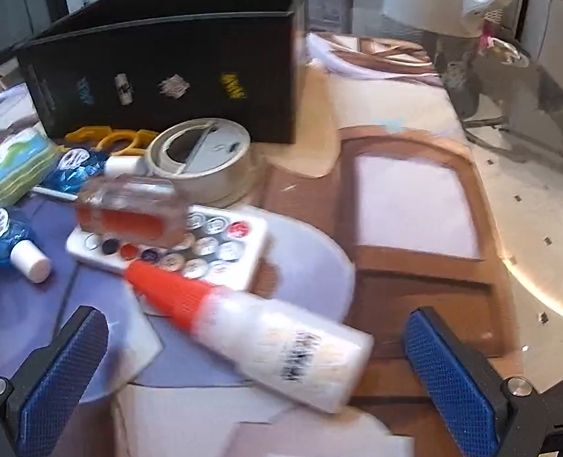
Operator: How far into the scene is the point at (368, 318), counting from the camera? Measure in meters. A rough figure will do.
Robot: Its depth is about 0.13 m.
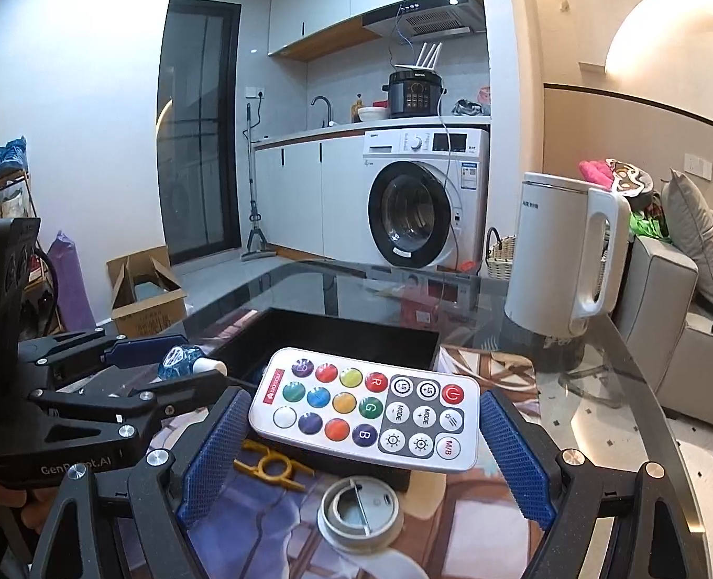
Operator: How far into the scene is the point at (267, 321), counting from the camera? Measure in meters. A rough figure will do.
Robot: Its depth is about 0.32 m.
